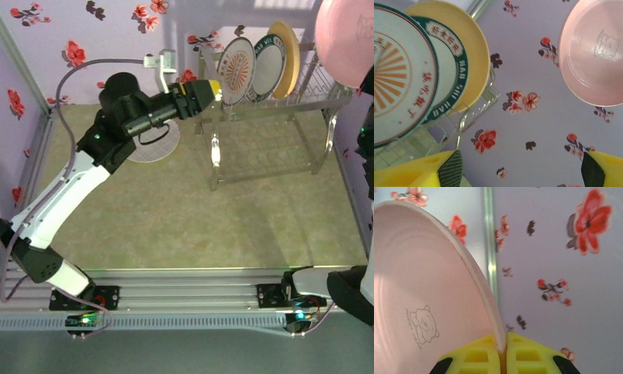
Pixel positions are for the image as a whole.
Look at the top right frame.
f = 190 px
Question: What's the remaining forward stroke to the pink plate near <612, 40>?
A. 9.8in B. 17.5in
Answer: A

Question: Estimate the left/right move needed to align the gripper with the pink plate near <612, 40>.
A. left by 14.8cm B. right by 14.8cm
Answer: B

